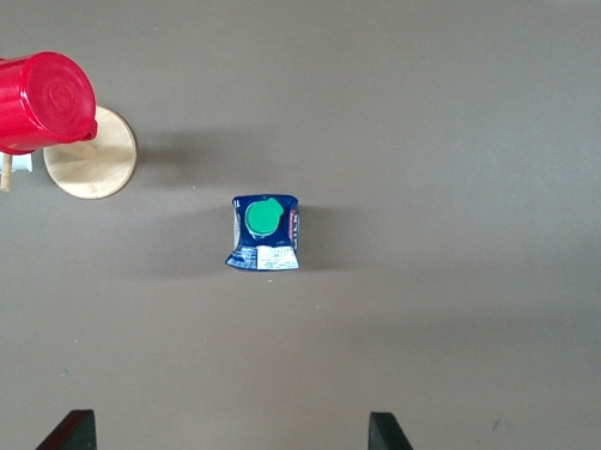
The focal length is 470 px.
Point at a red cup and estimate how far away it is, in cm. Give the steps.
Position in the image: (26, 104)
Endpoints: (23, 58), (35, 150)
Size in pixels = √((35 - 23)² + (150 - 58)²) = 93 px
Physical size ≈ 7.0 cm
Depth = focal length · physical size / size in pixels = 470 · 7.0 / 93 = 35.4 cm
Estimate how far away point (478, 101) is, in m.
0.618
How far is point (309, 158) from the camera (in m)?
0.630
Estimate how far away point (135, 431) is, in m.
0.674
